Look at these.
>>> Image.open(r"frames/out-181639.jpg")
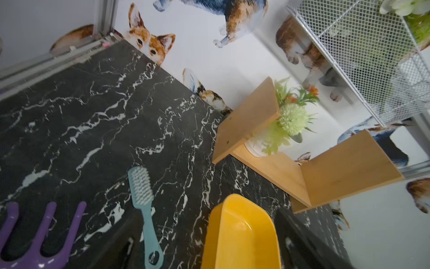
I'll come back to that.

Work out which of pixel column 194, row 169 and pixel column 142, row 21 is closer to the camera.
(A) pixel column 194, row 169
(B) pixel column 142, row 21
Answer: (A)
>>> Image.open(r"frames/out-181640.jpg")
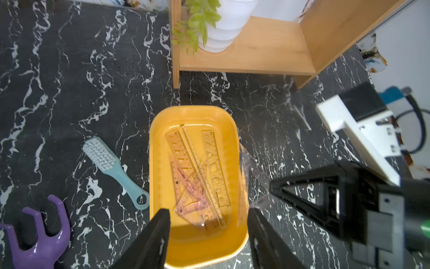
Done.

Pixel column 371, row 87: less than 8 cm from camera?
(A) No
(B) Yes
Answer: (A)
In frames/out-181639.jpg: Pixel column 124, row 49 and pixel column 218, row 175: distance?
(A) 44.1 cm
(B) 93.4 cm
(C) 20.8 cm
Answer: (A)
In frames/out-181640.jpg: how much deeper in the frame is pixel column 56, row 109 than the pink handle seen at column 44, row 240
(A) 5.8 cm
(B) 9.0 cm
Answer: (A)
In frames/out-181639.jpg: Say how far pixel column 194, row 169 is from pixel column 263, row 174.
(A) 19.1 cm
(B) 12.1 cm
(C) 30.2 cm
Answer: (A)
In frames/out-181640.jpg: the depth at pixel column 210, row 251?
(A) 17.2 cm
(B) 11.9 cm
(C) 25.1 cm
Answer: (C)
